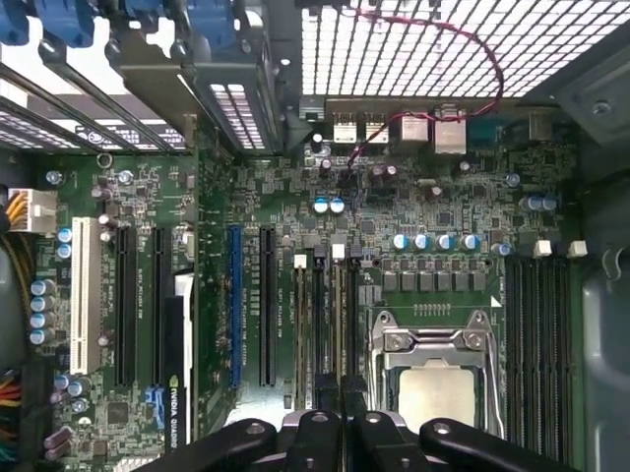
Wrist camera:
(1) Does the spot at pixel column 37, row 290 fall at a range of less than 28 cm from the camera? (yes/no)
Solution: yes
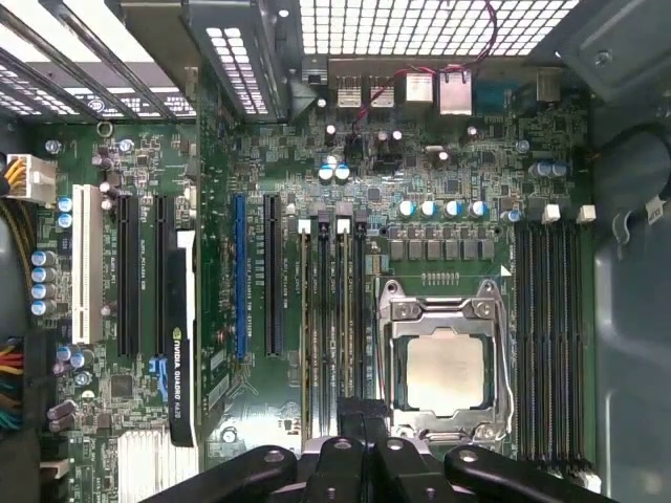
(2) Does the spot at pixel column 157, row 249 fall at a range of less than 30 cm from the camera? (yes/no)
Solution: yes
